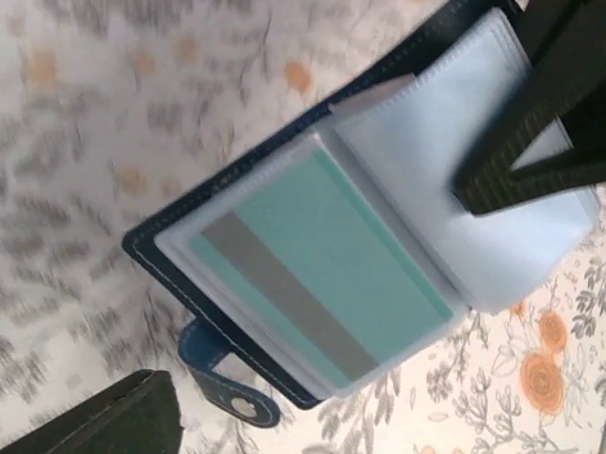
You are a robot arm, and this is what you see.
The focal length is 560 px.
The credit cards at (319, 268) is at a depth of 188 mm.
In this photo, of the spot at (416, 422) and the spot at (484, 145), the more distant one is the spot at (416, 422).
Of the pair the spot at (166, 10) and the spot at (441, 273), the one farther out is the spot at (166, 10).
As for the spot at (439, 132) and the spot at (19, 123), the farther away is the spot at (19, 123).
